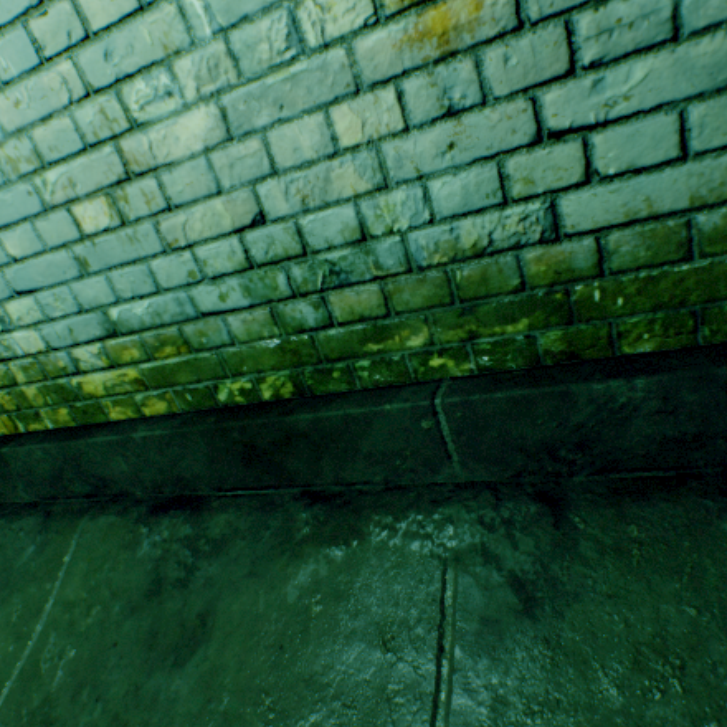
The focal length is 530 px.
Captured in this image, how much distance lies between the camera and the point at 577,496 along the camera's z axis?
1099 millimetres

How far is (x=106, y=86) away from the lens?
1235mm

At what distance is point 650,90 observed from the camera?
0.88 meters

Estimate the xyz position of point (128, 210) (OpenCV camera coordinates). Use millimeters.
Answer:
(-586, -382, 1376)

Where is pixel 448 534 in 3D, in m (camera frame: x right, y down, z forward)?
(0.19, 0.39, 1.17)

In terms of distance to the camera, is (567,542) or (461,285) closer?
(567,542)

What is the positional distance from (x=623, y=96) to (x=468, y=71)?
0.90 feet

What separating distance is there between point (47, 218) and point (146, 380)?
1.67 feet

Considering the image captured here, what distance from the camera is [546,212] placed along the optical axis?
103 cm

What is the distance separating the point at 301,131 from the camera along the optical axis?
1.13 meters

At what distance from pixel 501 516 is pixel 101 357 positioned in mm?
1277

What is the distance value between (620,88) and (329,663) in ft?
4.13

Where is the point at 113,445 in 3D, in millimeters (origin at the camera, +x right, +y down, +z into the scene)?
(-772, 256, 1685)

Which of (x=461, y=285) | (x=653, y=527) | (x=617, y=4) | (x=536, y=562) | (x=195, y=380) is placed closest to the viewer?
(x=617, y=4)

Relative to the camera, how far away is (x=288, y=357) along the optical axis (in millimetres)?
1423

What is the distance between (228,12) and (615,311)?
0.97 metres

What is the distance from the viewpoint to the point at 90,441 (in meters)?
1.72

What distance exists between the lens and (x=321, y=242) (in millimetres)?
1229

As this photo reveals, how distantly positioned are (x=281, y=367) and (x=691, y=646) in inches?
42.7

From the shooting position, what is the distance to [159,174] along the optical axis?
129 cm

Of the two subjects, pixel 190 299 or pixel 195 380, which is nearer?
pixel 190 299

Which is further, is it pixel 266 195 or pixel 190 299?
pixel 190 299

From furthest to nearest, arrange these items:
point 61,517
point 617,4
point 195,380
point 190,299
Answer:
1. point 61,517
2. point 195,380
3. point 190,299
4. point 617,4
